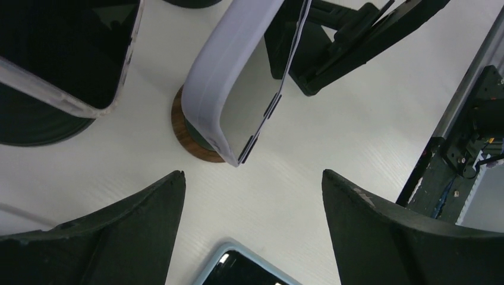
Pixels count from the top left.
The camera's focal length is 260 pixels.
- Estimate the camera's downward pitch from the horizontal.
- ~68°
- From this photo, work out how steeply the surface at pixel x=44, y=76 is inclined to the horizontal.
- ~64°
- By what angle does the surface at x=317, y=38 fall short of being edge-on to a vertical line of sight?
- ~89°
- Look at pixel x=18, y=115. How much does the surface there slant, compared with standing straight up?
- ~87°
